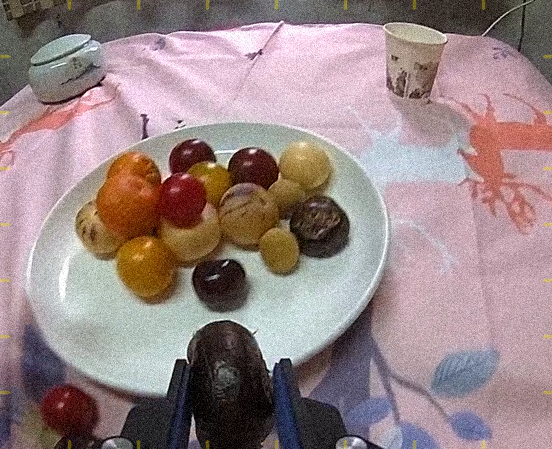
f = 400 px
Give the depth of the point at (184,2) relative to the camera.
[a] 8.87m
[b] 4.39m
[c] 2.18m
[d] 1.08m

d

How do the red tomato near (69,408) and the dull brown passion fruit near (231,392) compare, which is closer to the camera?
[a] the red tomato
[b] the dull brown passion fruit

b

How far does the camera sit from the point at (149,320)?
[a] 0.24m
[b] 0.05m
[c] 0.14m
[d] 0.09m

a

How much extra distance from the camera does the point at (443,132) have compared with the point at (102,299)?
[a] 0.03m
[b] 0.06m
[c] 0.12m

c

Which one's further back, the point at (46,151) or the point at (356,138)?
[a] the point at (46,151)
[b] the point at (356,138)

a

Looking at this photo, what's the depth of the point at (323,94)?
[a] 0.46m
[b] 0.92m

a

